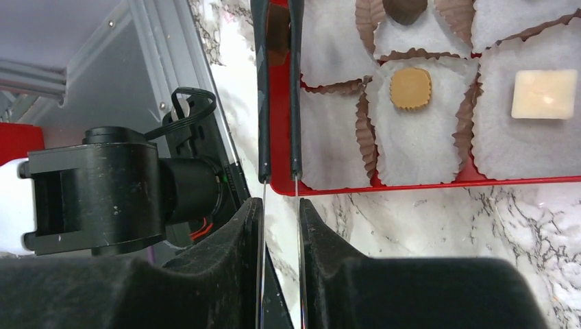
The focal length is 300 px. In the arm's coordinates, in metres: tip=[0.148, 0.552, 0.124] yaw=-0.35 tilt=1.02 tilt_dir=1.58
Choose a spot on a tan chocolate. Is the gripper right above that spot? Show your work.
Tan chocolate: pixel (410, 88)
Where the gripper would land: (350, 195)
Gap right in the picture: about 0.051 m
Gap up in the picture: about 0.073 m
Picture right, in the arm's axes = (cos(yaw), sin(yaw)) = (cos(-0.35), sin(-0.35)) = (0.939, -0.343)
Picture up, in the arm's axes = (-sin(yaw), cos(yaw)) = (0.343, 0.939)
Move = gap right * picture right + gap up * picture up = 0.051 * (0.939, -0.343) + 0.073 * (0.343, 0.939) = (0.073, 0.051) m
New position = tip + move = (0.148, 0.552) + (0.073, 0.051) = (0.221, 0.603) m
Distance to move = sqrt(0.073^2 + 0.051^2) = 0.089 m
Lined up (within 0.02 m)? 0.089 >= 0.02, so no
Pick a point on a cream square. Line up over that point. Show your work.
Cream square: pixel (545, 94)
Where the gripper would land: (350, 195)
Gap right in the picture: about 0.122 m
Gap up in the picture: about 0.059 m
Picture right, in the arm's axes = (cos(yaw), sin(yaw)) = (cos(-0.35), sin(-0.35)) = (0.939, -0.343)
Picture up, in the arm's axes = (-sin(yaw), cos(yaw)) = (0.343, 0.939)
Move = gap right * picture right + gap up * picture up = 0.122 * (0.939, -0.343) + 0.059 * (0.343, 0.939) = (0.135, 0.014) m
New position = tip + move = (0.148, 0.552) + (0.135, 0.014) = (0.283, 0.566) m
Distance to move = sqrt(0.135^2 + 0.014^2) = 0.136 m
Lined up already (within 0.02 m)? 0.136 >= 0.02, so no
